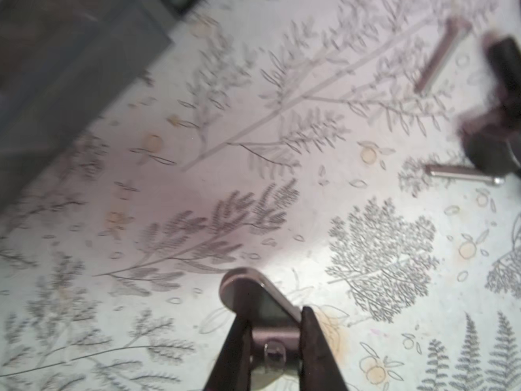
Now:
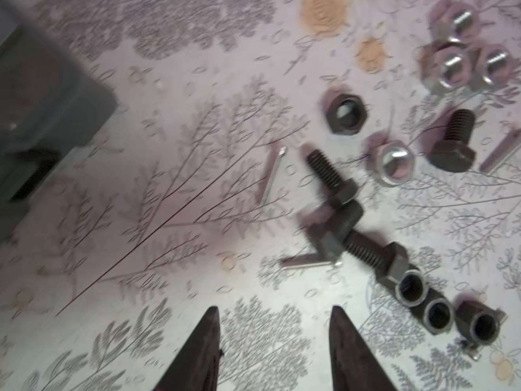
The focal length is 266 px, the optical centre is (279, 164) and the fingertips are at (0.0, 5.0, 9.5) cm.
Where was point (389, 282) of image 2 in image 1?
out of view
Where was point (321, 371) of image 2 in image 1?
[443, 296]
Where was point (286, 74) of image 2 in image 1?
out of view
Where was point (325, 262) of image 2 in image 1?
[483, 177]
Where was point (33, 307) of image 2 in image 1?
[161, 156]
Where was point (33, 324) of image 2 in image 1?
[158, 174]
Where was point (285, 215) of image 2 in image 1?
[443, 114]
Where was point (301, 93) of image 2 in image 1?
out of view
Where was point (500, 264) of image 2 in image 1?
out of view
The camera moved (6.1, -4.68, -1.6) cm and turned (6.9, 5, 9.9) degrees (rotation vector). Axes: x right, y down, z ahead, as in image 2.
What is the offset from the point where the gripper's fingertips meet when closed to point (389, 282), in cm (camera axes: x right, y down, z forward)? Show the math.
Match in image 1: out of view, so can't triangulate
Depth ~ 14.6 cm
Right of the camera ~ 6.1 cm
Down from the camera ~ 6.1 cm
Offset = (right, down, depth) - fingertips = (6.1, 6.1, 14.6) - (0.0, 5.0, 9.5) = (6.1, 1.1, 5.1) cm
Would closing now pinch that exact spot? no
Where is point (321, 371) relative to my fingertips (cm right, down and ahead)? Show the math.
Match in image 1: (443, 296)
Lens distortion: small
Without the rotation = (443, 296) rotated by (-6.9, -5, -9.9) degrees = (444, 301)
Shift in x = 444 - 321 = 123 px
Pixels from centre = 444 - 279 = 165 px
Depth = (focal length * move right - pixels from centre * move ahead) / shift = (266 * 6.1 - 165 * (-1.6)) / 123 = (1622.6 - (-264)) / 123 = 1886.6 / 123 = 15.3 cm
Right of the camera ~ 2.5 cm
Down from the camera ~ 11.1 cm
Offset = (right, down, depth) - fingertips = (2.5, 11.1, 15.3) - (0.0, 5.0, 9.5) = (2.5, 6.1, 5.8) cm
Would closing now pinch that exact spot? no
